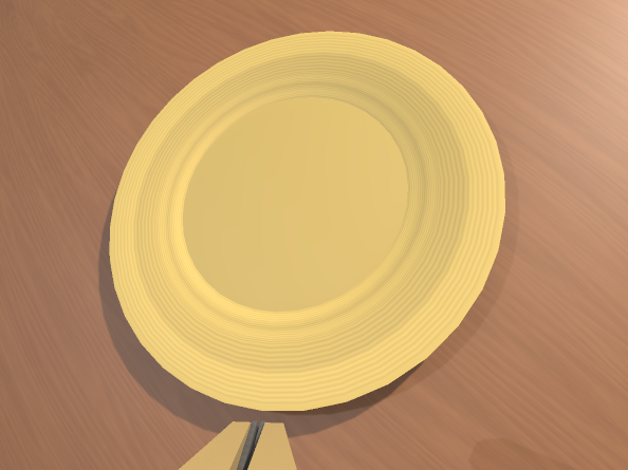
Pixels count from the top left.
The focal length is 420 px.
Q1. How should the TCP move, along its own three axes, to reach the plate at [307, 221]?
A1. right by 0.1 inches, up by 1.3 inches, forward by 5.3 inches

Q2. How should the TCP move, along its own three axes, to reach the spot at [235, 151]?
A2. left by 1.7 inches, up by 2.8 inches, forward by 6.6 inches

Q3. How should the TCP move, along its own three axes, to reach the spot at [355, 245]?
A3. right by 1.1 inches, up by 0.9 inches, forward by 4.8 inches

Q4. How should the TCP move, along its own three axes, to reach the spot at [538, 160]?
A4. right by 5.1 inches, up by 2.7 inches, forward by 5.2 inches

